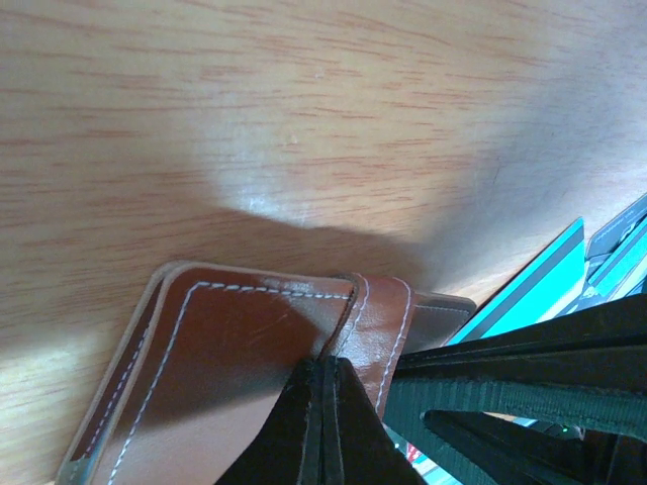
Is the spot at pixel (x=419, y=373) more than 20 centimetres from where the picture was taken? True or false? False
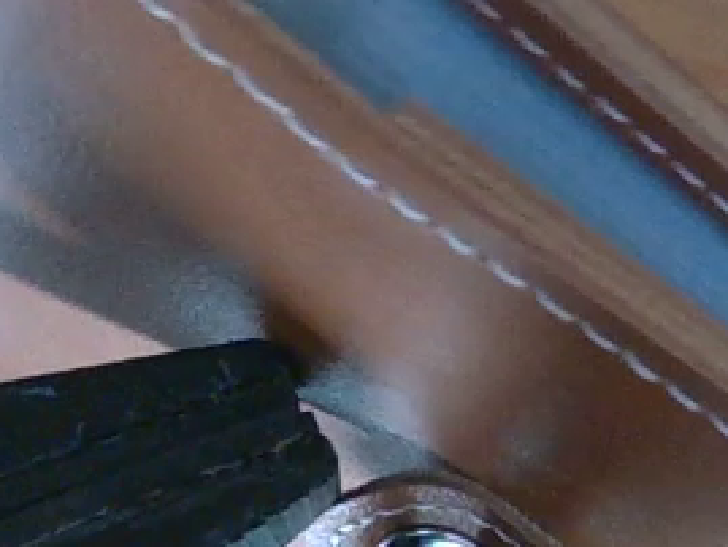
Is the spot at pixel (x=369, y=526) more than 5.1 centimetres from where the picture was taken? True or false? True
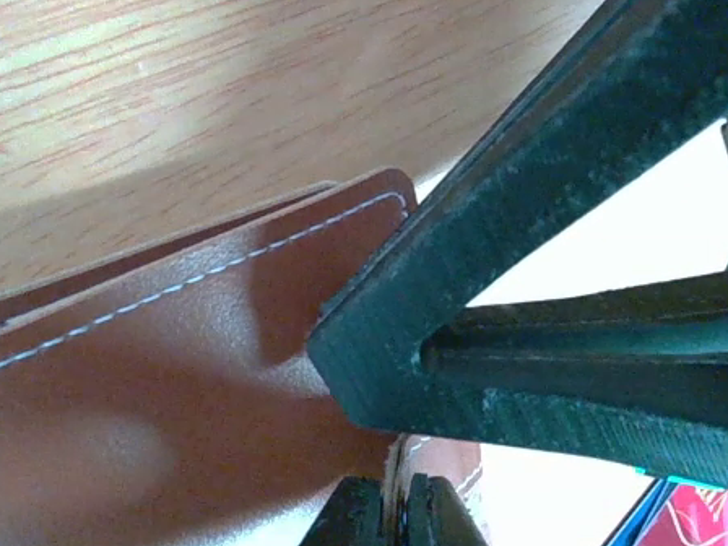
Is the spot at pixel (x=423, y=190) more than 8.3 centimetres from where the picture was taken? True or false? True
